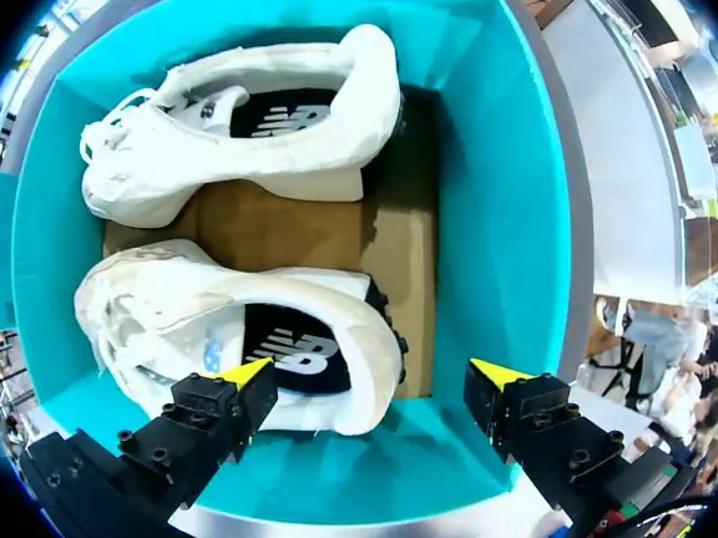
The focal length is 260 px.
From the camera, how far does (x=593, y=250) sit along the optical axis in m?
0.245

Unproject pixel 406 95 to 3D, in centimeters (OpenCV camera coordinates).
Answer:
(4.2, -15.9, 20.1)

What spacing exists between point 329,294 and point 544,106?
13.6 cm

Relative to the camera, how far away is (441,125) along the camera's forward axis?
0.643ft

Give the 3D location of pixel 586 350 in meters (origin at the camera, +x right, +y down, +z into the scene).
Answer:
(0.310, 0.116, 0.249)

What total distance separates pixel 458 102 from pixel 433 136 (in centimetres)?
5.1

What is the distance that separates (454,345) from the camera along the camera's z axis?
7.20 inches

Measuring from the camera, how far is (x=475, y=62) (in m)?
0.125

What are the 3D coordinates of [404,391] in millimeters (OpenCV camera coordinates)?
(40, 112, 219)

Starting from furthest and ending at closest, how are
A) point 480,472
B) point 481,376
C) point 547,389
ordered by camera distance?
1. point 480,472
2. point 481,376
3. point 547,389

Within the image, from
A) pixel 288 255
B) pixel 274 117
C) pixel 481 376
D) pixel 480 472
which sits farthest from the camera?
pixel 288 255

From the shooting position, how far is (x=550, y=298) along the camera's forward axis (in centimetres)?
8.9

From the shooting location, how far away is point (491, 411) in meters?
0.075

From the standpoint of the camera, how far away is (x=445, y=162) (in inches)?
7.67

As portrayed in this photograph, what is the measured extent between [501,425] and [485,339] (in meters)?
0.080

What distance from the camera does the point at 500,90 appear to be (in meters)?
0.108

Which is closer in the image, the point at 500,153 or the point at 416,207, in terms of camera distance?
the point at 500,153

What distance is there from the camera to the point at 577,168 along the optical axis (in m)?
0.238

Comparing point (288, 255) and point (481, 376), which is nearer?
point (481, 376)

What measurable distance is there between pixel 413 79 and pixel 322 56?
0.338ft

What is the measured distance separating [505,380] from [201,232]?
0.235 m

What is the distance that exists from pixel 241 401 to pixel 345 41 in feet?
0.560

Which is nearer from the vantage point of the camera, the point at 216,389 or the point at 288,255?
the point at 216,389
